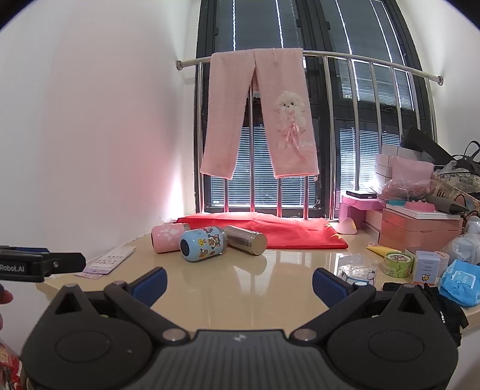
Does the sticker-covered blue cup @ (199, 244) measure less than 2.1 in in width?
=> No.
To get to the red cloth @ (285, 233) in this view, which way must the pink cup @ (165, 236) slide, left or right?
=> Right.
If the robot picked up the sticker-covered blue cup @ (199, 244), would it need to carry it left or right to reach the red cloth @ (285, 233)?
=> Right.
